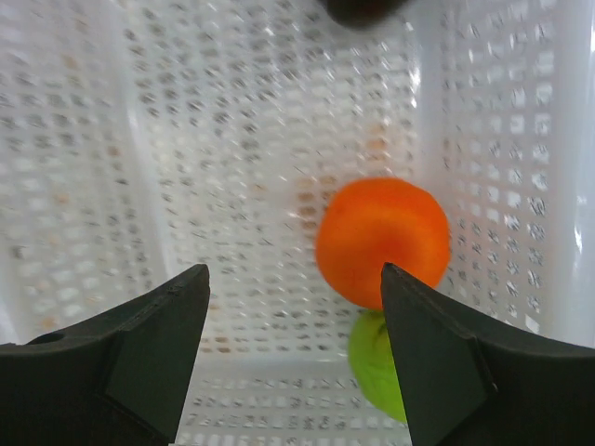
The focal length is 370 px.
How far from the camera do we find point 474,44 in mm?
165

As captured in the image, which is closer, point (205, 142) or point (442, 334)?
point (442, 334)

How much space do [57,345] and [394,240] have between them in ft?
0.471

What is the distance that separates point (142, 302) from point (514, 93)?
15.6 cm

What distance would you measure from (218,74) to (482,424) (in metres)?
0.222

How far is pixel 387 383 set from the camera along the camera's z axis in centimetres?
19.6

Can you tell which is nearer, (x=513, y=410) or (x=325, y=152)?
(x=513, y=410)

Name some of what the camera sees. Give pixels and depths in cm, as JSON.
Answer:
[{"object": "orange", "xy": [381, 242], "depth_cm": 17.8}]

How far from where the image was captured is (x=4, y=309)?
0.177 metres

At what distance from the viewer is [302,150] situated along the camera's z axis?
23.3cm

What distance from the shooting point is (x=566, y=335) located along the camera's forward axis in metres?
0.140

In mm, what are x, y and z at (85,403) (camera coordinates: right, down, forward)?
(-38, 32, 65)

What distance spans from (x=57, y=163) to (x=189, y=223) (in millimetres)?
87

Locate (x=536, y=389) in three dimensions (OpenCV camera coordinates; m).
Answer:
(0.035, 0.024, 0.053)

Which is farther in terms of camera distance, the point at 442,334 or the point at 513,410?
the point at 442,334

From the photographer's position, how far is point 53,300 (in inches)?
7.73

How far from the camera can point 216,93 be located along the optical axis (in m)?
0.230

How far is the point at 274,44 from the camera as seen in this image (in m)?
0.216
